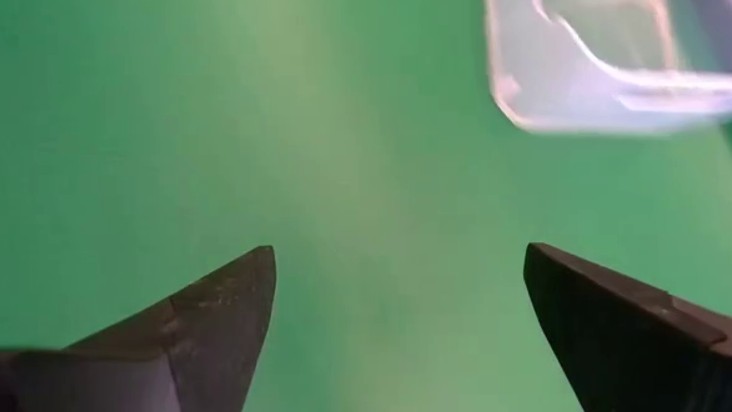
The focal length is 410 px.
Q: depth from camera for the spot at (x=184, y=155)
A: The depth of the spot at (x=184, y=155) is 20.4 centimeters.
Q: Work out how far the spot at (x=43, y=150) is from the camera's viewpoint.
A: The distance between the camera and the spot at (x=43, y=150) comes out to 19.4 centimeters.
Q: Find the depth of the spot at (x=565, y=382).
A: In this image, the depth of the spot at (x=565, y=382) is roughly 21.6 centimeters.
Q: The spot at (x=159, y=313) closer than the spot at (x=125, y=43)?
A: yes
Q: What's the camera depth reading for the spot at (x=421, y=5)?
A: Looking through the camera, the spot at (x=421, y=5) is about 24.0 centimeters away.
